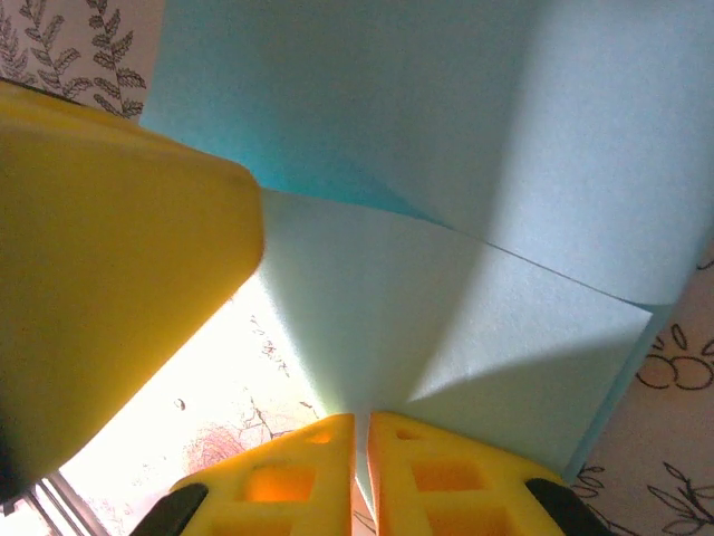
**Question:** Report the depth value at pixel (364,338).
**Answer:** 8.7 centimeters

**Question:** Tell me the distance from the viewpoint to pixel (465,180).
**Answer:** 6.6 centimeters

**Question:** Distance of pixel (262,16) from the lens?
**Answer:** 7.8 centimeters

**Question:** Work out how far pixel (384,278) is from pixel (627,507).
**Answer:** 5.4 centimeters

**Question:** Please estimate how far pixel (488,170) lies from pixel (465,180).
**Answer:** 0.4 centimeters

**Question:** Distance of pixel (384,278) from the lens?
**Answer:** 8.0 centimeters

